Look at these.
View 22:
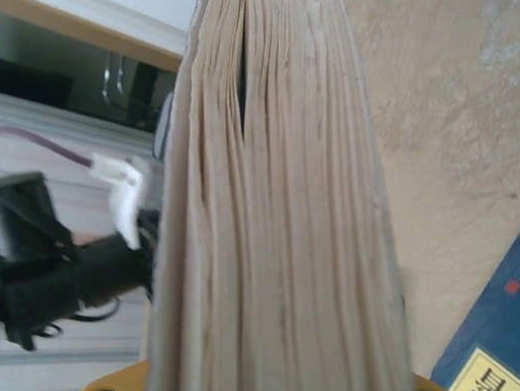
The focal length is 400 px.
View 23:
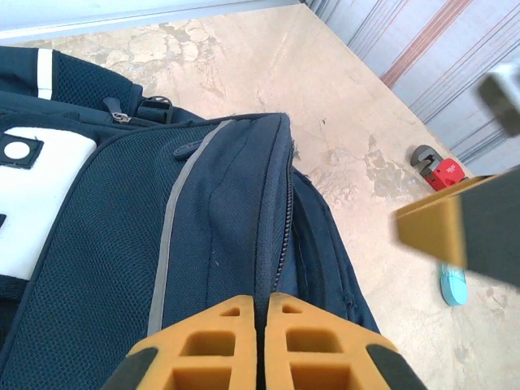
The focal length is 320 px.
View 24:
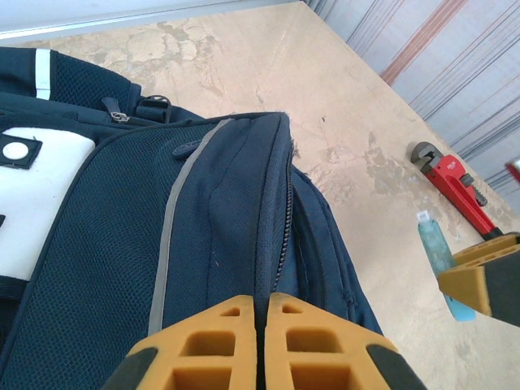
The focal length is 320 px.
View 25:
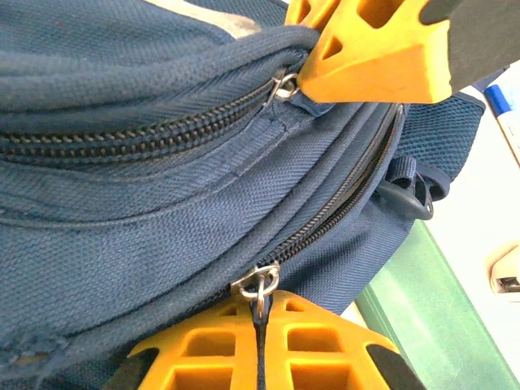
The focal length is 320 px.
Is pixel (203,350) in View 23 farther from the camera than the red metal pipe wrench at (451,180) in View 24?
No

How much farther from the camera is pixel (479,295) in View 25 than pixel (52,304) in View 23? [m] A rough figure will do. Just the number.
0.07

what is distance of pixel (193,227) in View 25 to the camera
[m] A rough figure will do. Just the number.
0.08

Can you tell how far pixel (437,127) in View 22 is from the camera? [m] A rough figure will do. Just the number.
0.29

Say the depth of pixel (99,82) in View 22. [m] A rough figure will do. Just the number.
3.06

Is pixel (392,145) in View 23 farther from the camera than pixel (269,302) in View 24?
Yes

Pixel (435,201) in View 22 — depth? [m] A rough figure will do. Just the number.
0.28

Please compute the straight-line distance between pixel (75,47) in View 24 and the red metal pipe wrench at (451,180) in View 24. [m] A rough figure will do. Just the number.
0.55

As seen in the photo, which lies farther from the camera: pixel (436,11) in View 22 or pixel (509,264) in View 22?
pixel (436,11) in View 22

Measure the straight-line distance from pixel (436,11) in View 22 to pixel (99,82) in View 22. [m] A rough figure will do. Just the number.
3.16

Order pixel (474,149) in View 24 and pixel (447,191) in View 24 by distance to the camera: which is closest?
pixel (447,191) in View 24

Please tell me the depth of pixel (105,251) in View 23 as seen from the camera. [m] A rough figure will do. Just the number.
0.21

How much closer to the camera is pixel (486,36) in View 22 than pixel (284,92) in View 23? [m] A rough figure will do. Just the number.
0.21

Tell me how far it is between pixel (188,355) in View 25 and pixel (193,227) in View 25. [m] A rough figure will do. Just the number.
0.03

